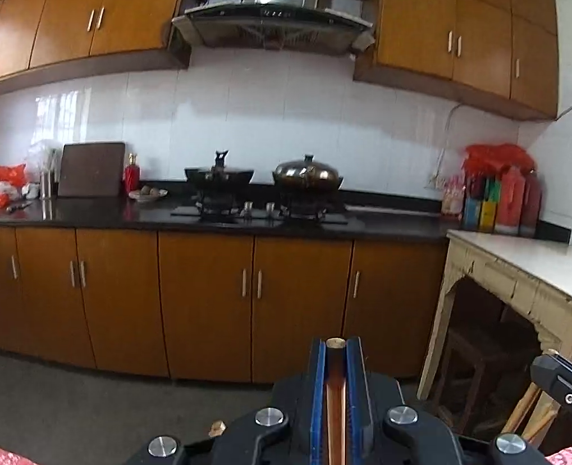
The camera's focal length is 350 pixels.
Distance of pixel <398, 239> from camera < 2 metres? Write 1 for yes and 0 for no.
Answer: 1
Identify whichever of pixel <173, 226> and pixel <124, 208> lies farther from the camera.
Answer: pixel <124, 208>
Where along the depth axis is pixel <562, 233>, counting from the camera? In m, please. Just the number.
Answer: 1.38
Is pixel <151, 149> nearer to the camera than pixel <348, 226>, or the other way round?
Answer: pixel <348, 226>
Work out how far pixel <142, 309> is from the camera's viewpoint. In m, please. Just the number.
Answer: 1.31
